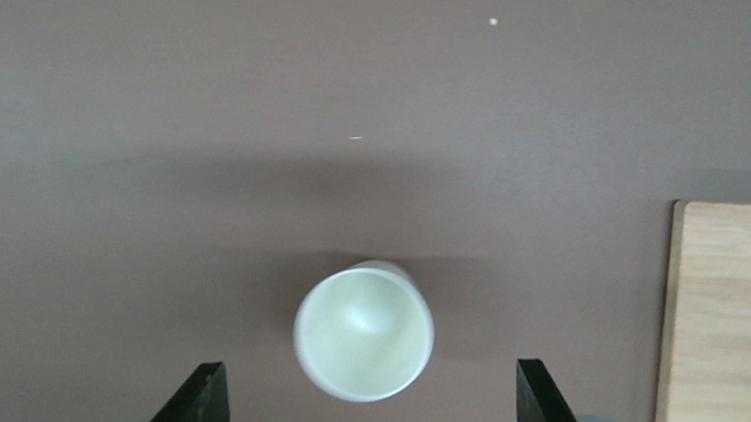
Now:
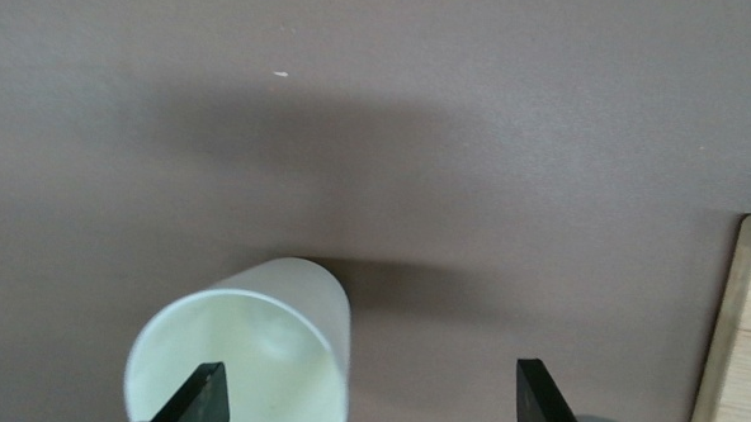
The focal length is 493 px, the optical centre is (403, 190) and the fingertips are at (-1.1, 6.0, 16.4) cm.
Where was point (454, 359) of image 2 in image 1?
[484, 321]
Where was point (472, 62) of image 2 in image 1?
[480, 118]
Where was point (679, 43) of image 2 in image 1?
[616, 92]
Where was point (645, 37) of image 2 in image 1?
[593, 90]
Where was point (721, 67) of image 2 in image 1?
[646, 105]
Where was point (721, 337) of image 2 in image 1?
[671, 287]
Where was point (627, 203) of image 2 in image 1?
[595, 201]
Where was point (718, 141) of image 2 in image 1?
[651, 153]
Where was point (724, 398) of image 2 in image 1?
[677, 326]
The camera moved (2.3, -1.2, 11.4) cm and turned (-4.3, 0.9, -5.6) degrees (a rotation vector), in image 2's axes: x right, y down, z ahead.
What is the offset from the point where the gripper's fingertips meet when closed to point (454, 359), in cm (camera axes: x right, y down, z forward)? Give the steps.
Same point in image 1: (484, 321)
Lens distortion: small
With the camera's turn undone = (484, 321) rotated by (4.3, -0.9, 5.6) degrees = (464, 289)
Parallax in y = 289 − 359 = -70 px
Pixels from centre = 289 − 190 = 99 px
Depth = (focal length × move down − pixels from centre × move ahead) ÷ parallax = (493 × (-1.2) − 99 × 11.4) ÷ (-70) = (-591.6 − 1128.6) ÷ (-70) = -1720.2 ÷ (-70) = 24.6 cm
Right of the camera = (x − centre x) × depth ÷ focal length = (454 − 403) × 24.6 ÷ 493 = 2.5 cm
Down from the camera = (y − centre y) × depth ÷ focal length = (359 − 190) × 24.6 ÷ 493 = 8.4 cm
From the fingertips = (right, down, depth) − fingertips = (2.5, 8.4, 24.6) − (-1.1, 6.0, 16.4) = (3.6, 2.4, 8.2) cm
If I closed now, would that point be between the fingertips? no
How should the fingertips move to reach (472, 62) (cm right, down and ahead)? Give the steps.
Same point in image 1: (480, 118)
Lens distortion: small
With the camera's turn undone = (480, 118) rotated by (4.3, -0.9, 5.6) degrees = (482, 88)
Parallax in y = 88 − 62 = 26 px
Pixels from centre = 88 − 190 = -102 px
Depth = (focal length × move down − pixels from centre × move ahead) ÷ parallax = (493 × (-1.2) − (-102) × 11.4) ÷ 26 = (-591.6 − (-1162.8)) ÷ 26 = 571.2 ÷ 26 = 22.0 cm
Right of the camera = (x − centre x) × depth ÷ focal length = (472 − 403) × 22.0 ÷ 493 = 3.1 cm
Down from the camera = (y − centre y) × depth ÷ focal length = (62 − 190) × 22.0 ÷ 493 = -5.7 cm
From the fingertips = (right, down, depth) − fingertips = (3.1, -5.7, 22.0) − (-1.1, 6.0, 16.4) = (4.2, -11.7, 5.6) cm
If I closed now, would that point be between the fingertips? no
